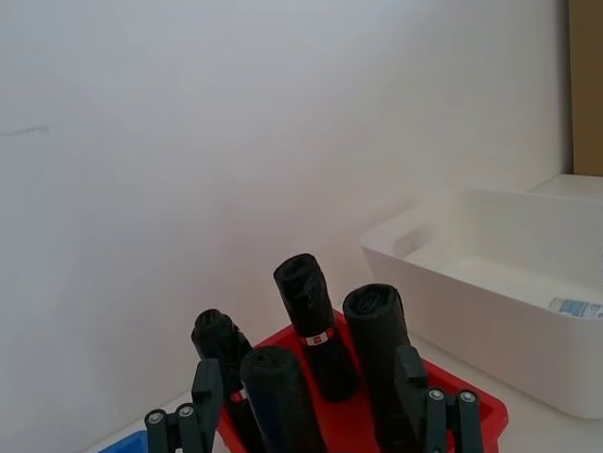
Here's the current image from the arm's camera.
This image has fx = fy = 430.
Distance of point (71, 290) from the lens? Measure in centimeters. I'd estimate 44.3 cm.
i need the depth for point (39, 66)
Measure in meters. About 0.406 m.
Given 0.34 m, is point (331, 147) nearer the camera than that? Nope.
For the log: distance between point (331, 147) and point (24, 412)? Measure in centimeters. It comes to 46.5 cm.
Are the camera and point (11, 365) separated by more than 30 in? Nope.
